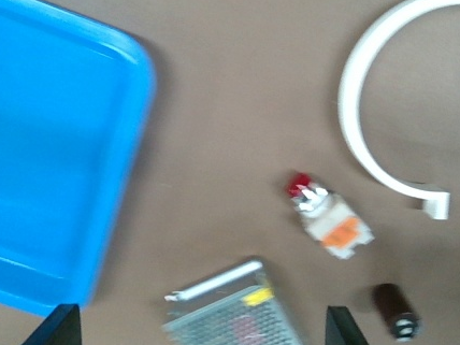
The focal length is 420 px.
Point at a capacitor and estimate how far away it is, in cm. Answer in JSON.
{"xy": [403, 322], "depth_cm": 35.4}
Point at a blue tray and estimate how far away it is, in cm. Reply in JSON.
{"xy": [16, 97], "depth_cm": 34.6}
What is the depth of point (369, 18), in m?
0.324
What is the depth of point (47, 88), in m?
0.343
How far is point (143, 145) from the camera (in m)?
0.358
